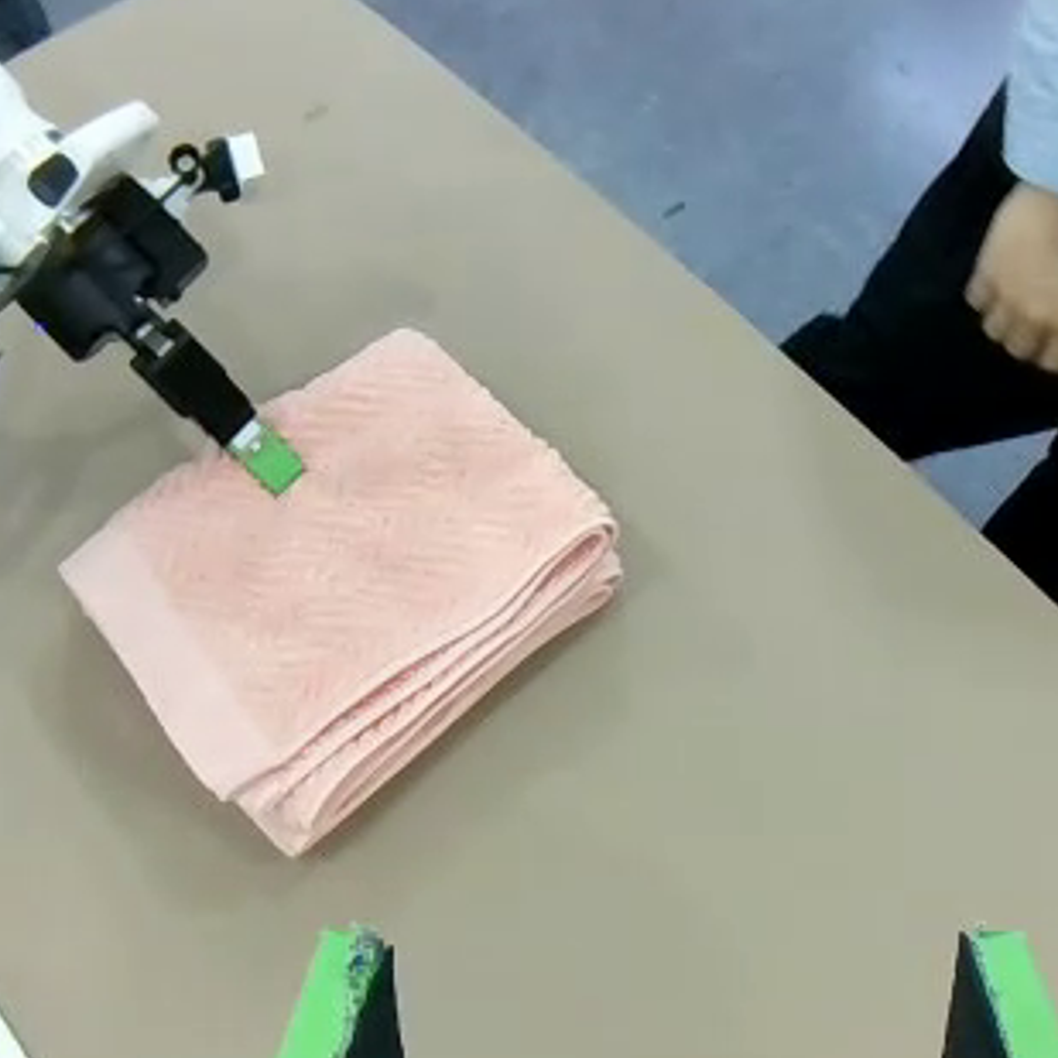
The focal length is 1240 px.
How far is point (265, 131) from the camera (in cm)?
82.5
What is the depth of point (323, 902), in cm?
60.2
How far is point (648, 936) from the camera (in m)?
0.606
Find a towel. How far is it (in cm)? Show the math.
Pixel: (313, 631)
Opposite edges: (162, 723), (521, 426)
Span in pixels = √((521 − 162)² + (723 − 426)²) = 466 px
Actual span ≈ 24.5 cm
Depth = focal length × actual span ÷ span in pixels = 1240 × 24.5 ÷ 466 = 65.2 cm
